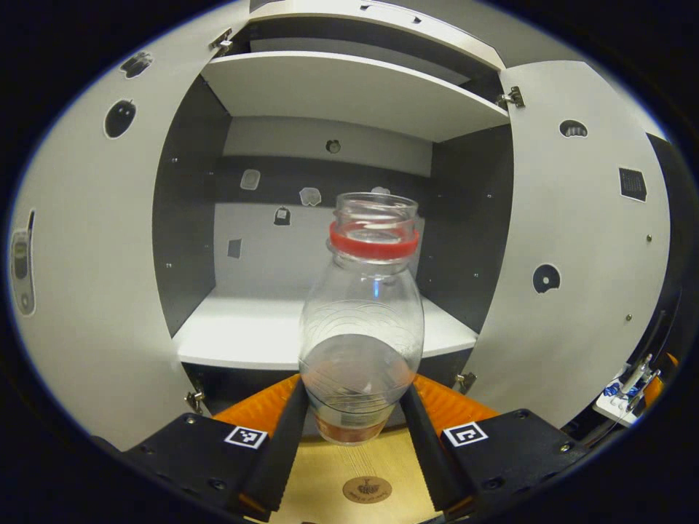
Find the distance between the spot at (510, 387) and the camera. In cm, please.
23.2 centimeters
Which of these two is further from the camera: the spot at (530, 199), the spot at (185, 226)?
the spot at (185, 226)
In this picture, how far from the camera is the spot at (424, 245) in cm?
55.7 centimeters
Depth reading at the spot at (199, 270) in cm?
36.9 centimeters
Find the depth of the spot at (328, 196). In cm, please.
48.8 centimeters
what depth is the spot at (368, 410) at
In cm, please.
9.7 centimeters
